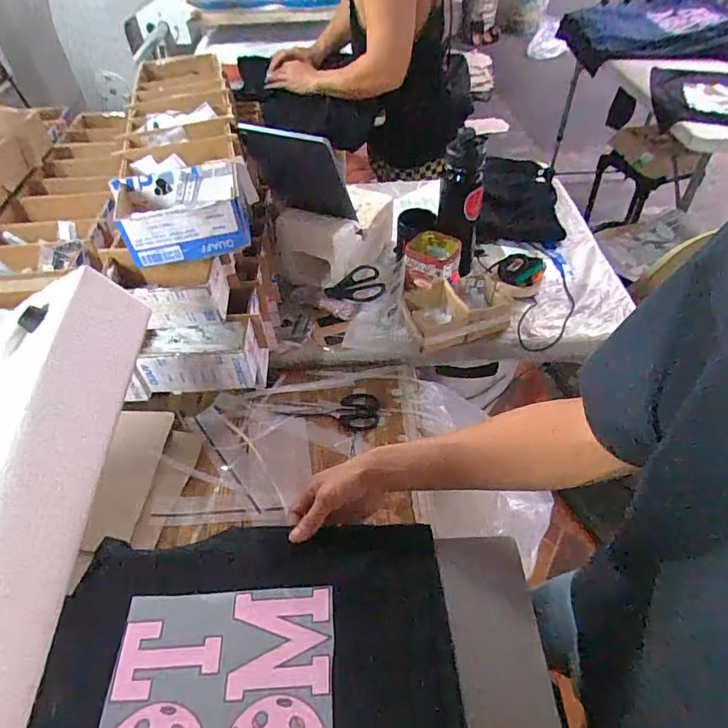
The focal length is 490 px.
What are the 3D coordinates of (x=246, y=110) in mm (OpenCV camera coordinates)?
(-241, -521, 1008)

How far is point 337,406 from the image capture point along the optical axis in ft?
2.709

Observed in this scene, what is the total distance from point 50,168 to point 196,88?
0.294 meters

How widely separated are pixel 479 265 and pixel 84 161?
0.786 meters

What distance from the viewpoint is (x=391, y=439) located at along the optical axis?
77.4 cm

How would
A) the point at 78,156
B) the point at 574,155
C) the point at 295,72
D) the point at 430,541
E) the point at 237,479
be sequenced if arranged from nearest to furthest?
the point at 430,541 < the point at 237,479 < the point at 78,156 < the point at 295,72 < the point at 574,155

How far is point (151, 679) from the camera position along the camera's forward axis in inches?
18.39

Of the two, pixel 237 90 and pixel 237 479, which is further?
pixel 237 90

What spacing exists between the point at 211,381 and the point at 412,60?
0.957 m

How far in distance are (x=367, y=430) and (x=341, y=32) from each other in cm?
112.3

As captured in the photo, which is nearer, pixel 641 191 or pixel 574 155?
pixel 641 191

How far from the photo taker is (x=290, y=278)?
3.088 ft

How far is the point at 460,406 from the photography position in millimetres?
1177

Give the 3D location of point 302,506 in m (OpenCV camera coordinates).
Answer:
(-0.073, 0.168, 0.575)

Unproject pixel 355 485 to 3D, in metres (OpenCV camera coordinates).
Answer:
(-0.009, 0.133, 0.536)

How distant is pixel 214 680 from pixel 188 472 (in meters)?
0.335

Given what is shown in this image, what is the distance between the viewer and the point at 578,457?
0.427m

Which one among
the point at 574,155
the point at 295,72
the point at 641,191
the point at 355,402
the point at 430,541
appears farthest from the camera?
the point at 574,155

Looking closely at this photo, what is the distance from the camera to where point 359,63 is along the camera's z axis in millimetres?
1164

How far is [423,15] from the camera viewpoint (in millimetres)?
1194

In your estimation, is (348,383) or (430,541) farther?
(348,383)

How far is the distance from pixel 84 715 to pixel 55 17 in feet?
4.713

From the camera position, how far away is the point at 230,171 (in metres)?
0.677
